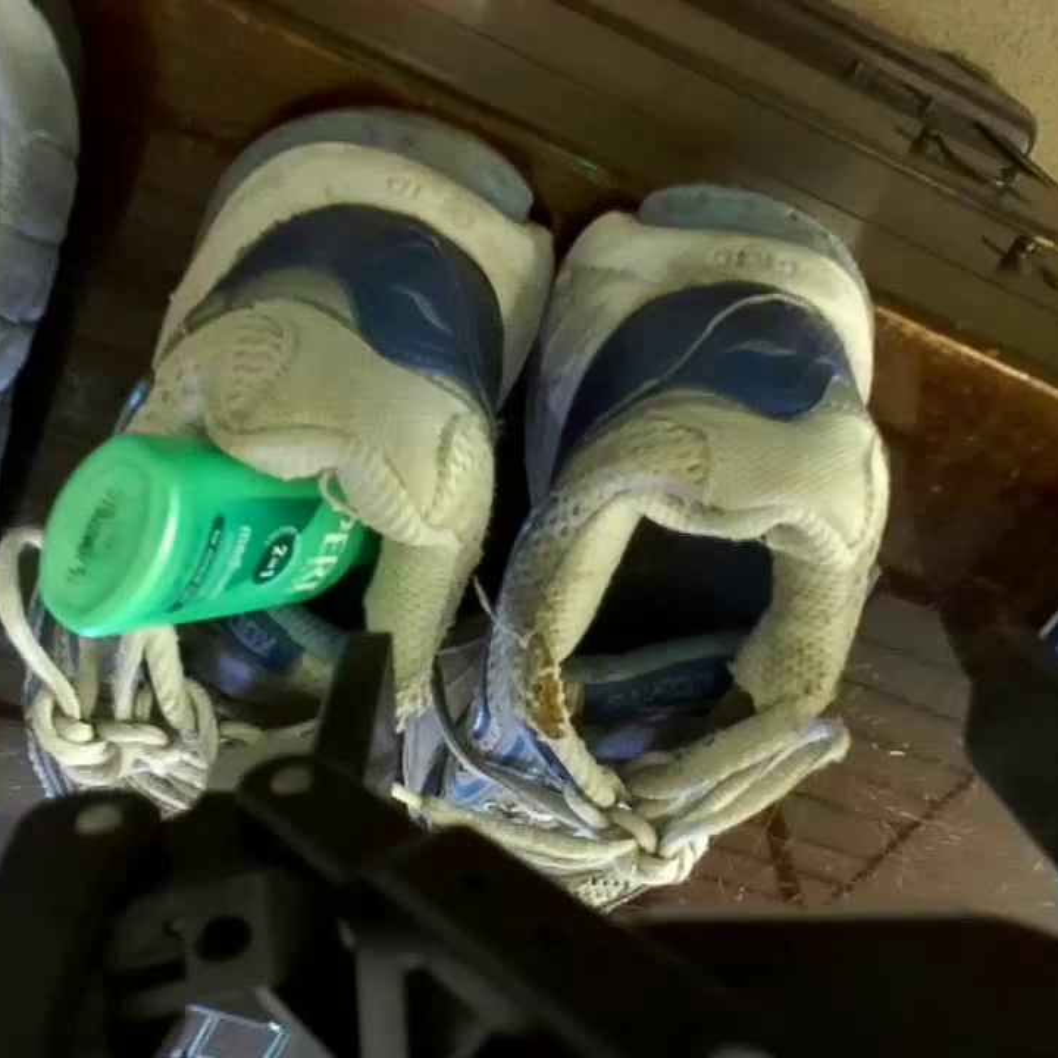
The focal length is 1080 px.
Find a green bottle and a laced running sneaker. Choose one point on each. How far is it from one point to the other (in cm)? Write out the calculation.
Green bottle: pixel (188, 541), depth ≈ 19.3 cm
Laced running sneaker: pixel (638, 729), depth ≈ 28.9 cm
Offset across the image ≈ 10.7 cm
Depth offset = 28.9 − 19.3 = 9.6 cm
Distance = √(offset across the image² + depth offset²) = √(10.7² + 9.6²) = 14.4 cm
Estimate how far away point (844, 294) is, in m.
0.254
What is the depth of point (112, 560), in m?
0.190
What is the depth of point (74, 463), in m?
0.335
